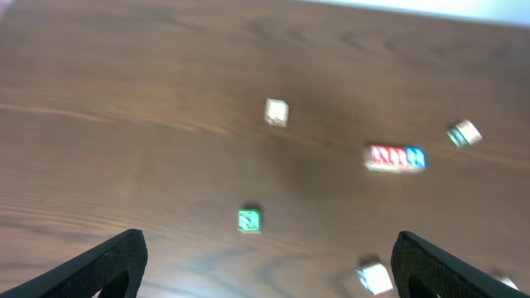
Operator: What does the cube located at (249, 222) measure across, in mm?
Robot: 33 millimetres wide.
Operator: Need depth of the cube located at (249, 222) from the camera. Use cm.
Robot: 40.0 centimetres from the camera.
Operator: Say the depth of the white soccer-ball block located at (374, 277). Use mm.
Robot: The camera is 384 millimetres from the white soccer-ball block located at (374, 277).
